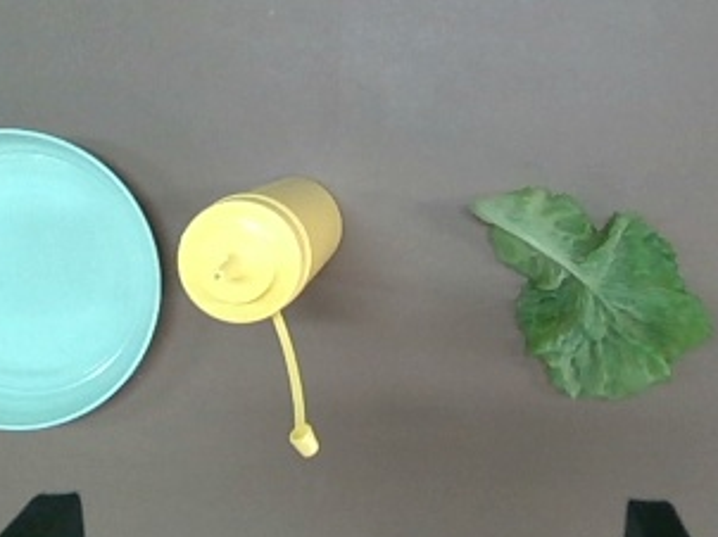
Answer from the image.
Ranking the green lettuce leaf at (612, 314) and the yellow squeeze bottle at (253, 250) by depth, the farther comes out as the green lettuce leaf.
The direct distance between the green lettuce leaf at (612, 314) and the blue plate at (8, 250) works out to forty centimetres.
The physical width of the green lettuce leaf at (612, 314) comes out to eleven centimetres.
